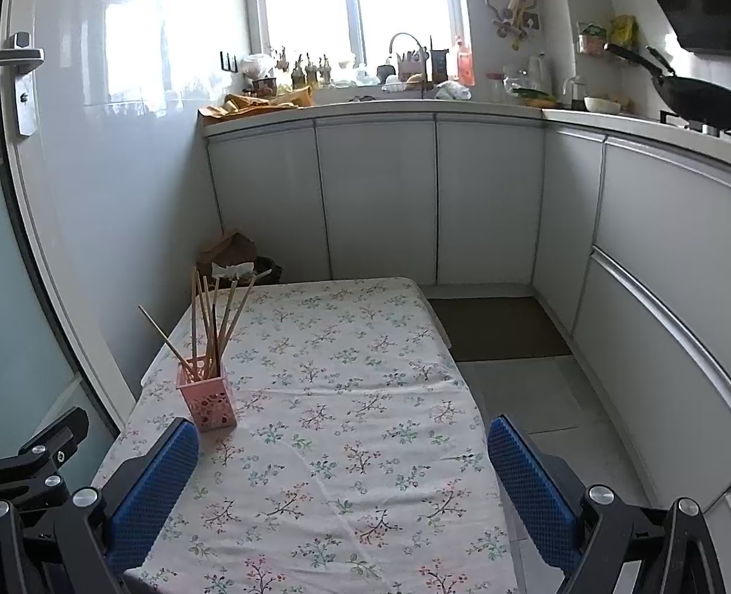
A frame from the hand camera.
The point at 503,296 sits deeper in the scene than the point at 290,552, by 1066 millimeters.
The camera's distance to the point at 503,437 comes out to 104 millimeters.
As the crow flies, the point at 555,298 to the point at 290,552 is 1157 millimeters.
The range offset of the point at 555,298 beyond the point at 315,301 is 303 millimeters.
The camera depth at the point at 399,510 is 386 millimeters.
